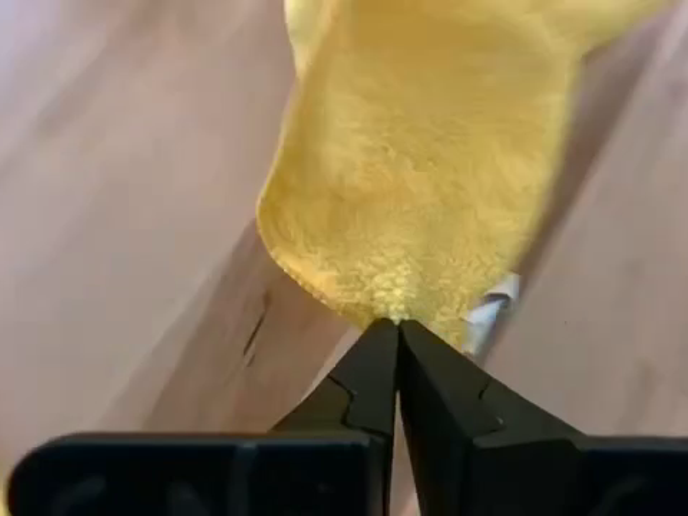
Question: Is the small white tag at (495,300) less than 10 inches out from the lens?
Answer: Yes.

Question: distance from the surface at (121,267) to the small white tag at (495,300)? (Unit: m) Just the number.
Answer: 0.117

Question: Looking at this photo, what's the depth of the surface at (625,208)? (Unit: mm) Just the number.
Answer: 168

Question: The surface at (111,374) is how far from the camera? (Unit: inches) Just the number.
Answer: 5.3

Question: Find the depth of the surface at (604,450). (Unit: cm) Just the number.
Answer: 3.4

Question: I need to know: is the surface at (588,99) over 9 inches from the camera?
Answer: No.

